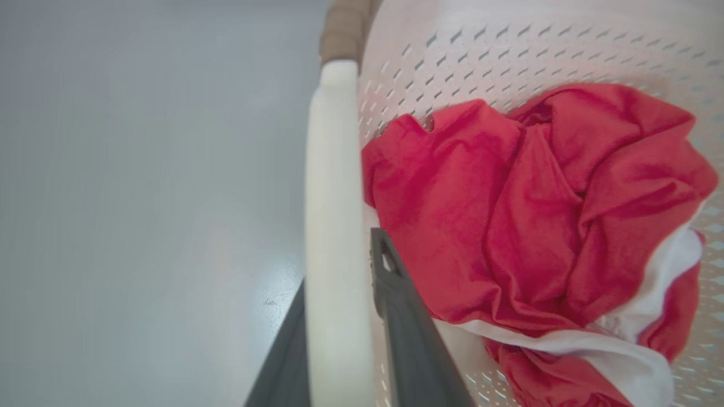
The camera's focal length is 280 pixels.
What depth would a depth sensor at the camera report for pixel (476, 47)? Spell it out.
One hundred thirty-seven millimetres.

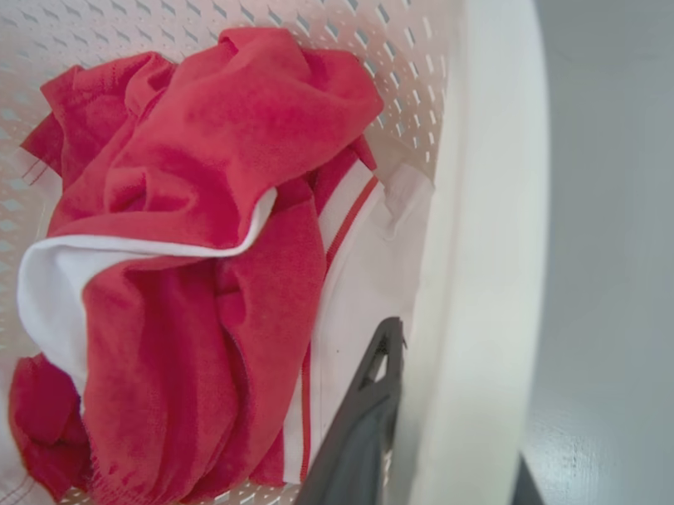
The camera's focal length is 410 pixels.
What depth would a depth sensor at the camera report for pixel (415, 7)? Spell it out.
One hundred eight millimetres.

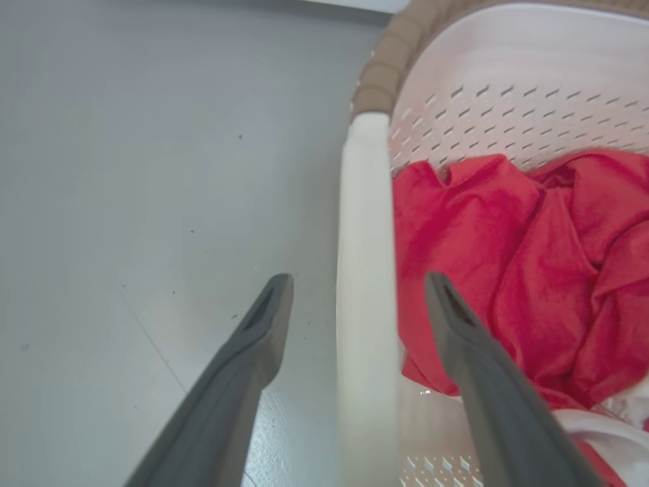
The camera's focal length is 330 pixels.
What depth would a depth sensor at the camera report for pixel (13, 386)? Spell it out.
Two hundred six millimetres.

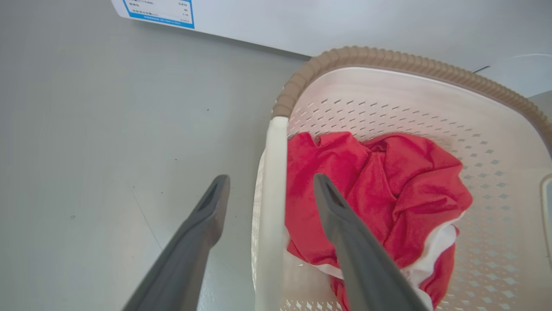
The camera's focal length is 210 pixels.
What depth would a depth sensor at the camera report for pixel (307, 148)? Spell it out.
Two hundred thirty-seven millimetres.

